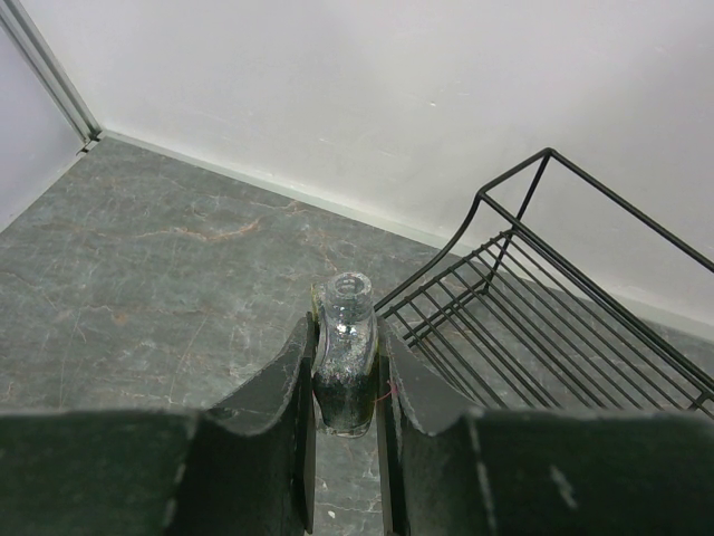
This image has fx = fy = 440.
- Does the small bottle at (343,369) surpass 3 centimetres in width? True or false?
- False
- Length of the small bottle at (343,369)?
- Approximately 4.6 centimetres
